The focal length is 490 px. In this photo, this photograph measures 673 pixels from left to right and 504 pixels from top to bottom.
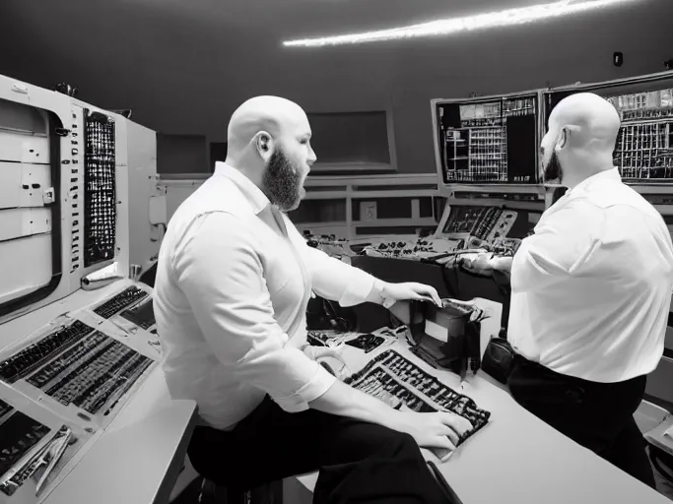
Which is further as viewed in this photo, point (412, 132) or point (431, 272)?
point (412, 132)

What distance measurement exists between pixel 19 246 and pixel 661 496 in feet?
5.81

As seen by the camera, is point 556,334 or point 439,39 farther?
point 439,39

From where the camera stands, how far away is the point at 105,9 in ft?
10.8

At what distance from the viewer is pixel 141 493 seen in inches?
28.9

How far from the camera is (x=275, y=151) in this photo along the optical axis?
1.18 metres

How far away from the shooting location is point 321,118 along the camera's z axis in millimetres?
4119

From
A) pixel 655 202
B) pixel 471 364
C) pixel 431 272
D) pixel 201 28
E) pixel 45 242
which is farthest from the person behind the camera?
pixel 201 28

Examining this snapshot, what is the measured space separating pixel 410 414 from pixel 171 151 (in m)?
3.68

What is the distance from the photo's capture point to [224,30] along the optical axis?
349cm

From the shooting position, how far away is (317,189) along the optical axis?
3916 millimetres

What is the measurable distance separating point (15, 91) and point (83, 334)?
746 millimetres

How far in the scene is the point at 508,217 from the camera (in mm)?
3007

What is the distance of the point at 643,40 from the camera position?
299 cm

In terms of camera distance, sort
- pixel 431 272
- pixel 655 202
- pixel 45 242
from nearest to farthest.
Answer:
pixel 45 242 → pixel 655 202 → pixel 431 272

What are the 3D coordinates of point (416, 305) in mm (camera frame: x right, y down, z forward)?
(234, 157, 1422)

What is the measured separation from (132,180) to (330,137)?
215 centimetres

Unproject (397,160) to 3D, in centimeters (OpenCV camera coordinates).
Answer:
(52, -77, 412)

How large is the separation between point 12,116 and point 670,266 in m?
2.00

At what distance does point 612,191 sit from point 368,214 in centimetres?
242

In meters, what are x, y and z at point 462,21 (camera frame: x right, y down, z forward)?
(0.90, -1.65, 3.47)

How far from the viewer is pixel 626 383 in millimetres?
1385

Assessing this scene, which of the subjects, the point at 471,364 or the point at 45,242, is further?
the point at 45,242
